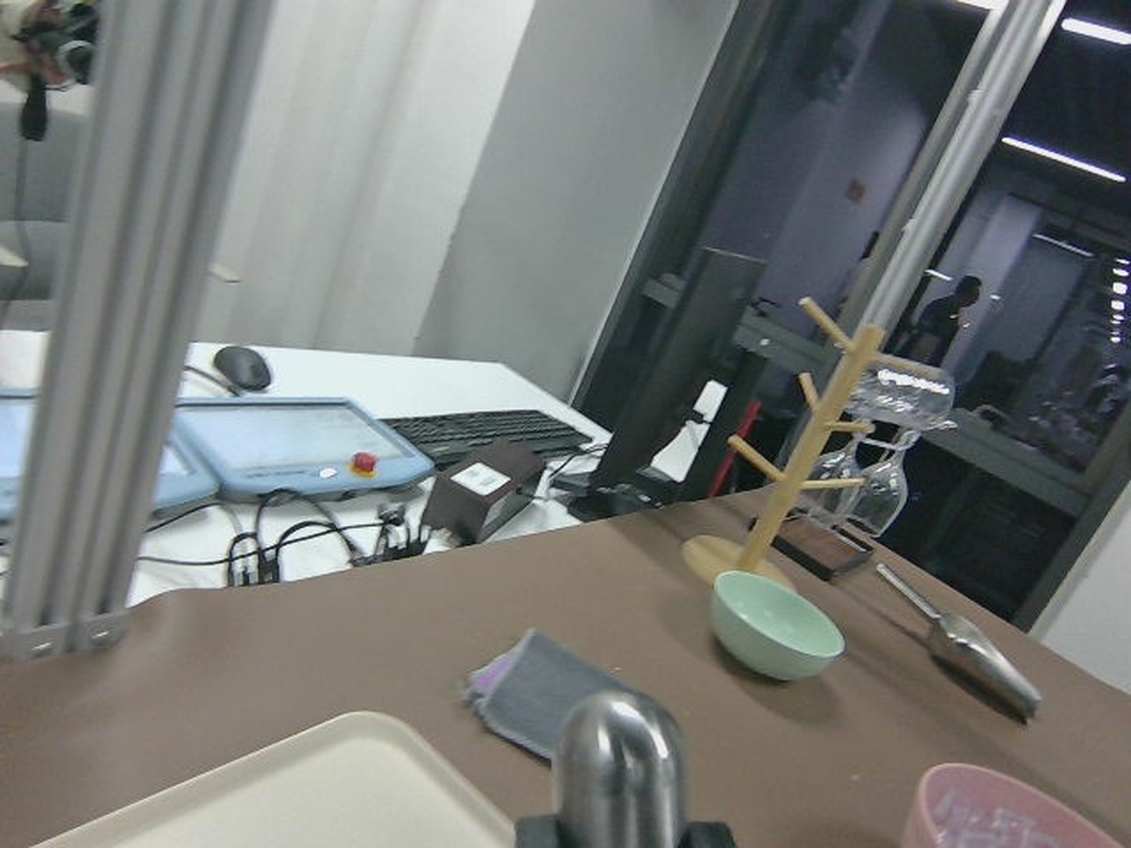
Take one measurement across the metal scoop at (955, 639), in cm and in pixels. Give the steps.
Actual span ≈ 5.6 cm
Endpoints: (941, 662), (968, 621)
Apparent span = sqrt((968 - 941)^2 + (662 - 621)^2) = 49 px
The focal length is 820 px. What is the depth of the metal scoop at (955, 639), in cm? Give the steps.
Distance = focal length * actual span / apparent span = 820 * 5.6 / 49 = 93.7 cm
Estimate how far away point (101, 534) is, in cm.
43.2
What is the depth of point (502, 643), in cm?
61.8
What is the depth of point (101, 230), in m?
0.372
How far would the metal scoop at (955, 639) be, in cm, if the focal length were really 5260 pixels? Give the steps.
Distance = focal length * actual span / apparent span = 5260 * 5.6 / 49 = 601.1 cm
